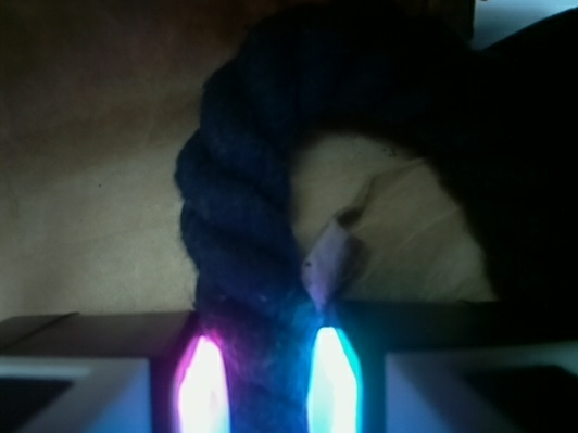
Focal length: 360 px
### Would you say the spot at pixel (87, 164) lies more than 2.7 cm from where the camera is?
Yes.

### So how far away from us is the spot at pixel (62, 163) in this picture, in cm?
~5.8 cm.

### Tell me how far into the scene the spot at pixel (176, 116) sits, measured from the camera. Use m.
~0.060 m.

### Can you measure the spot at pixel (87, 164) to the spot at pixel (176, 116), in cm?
~1.8 cm.

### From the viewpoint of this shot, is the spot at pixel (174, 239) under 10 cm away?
Yes.

